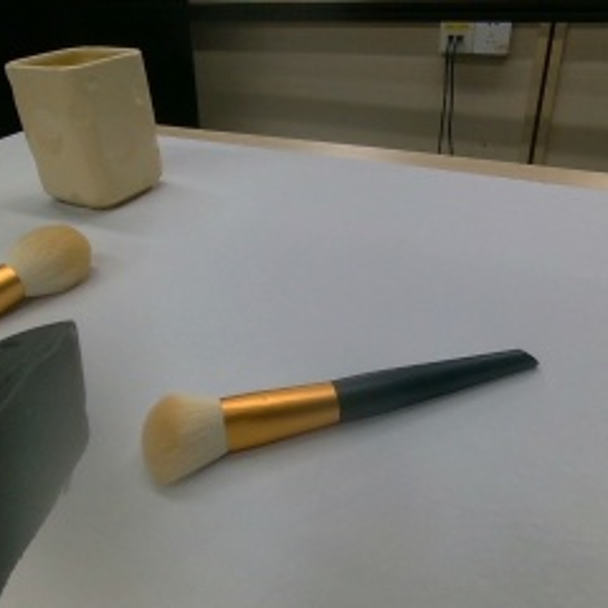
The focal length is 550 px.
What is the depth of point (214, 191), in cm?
45.7
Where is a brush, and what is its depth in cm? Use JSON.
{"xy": [198, 426], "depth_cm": 20.3}
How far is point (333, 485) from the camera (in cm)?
20.2
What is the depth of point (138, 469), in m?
0.214
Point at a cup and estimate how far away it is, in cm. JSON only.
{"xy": [79, 87], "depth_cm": 38.6}
